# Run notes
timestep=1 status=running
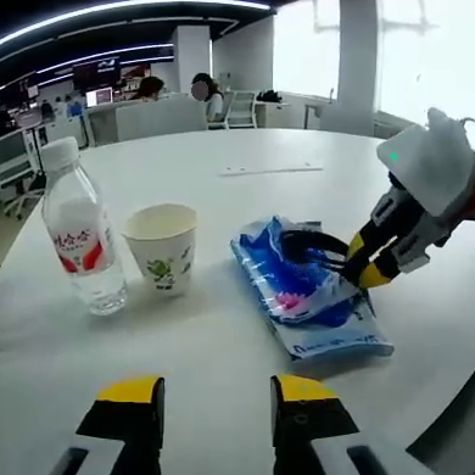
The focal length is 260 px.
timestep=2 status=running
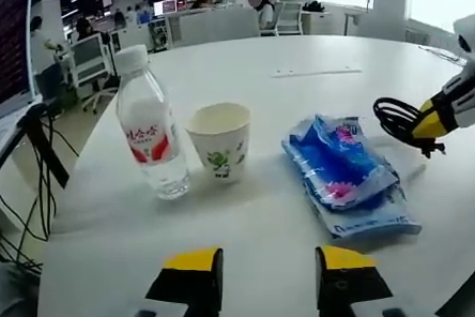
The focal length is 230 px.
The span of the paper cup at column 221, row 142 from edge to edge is 62 mm.
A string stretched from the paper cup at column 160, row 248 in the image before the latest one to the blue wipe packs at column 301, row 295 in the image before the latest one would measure 143 mm.
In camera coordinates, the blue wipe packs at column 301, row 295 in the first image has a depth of 244 mm.
